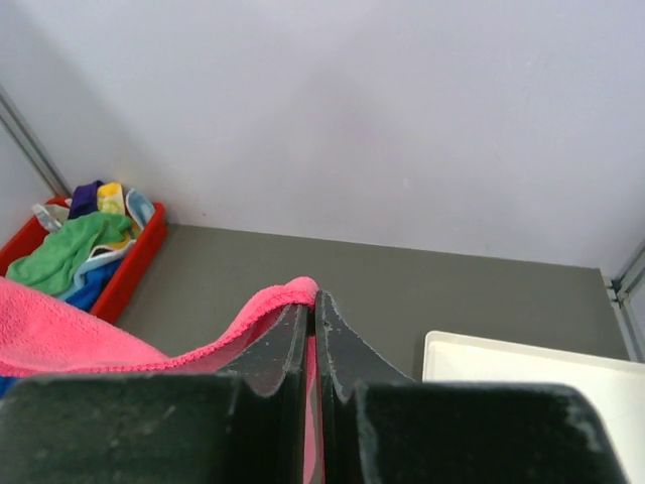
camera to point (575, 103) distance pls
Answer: 21.3 in
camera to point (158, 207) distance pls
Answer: 33.6 in
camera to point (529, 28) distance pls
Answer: 19.3 in
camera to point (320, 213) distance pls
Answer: 31.6 in
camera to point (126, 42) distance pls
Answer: 24.5 in
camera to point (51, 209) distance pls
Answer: 33.7 in
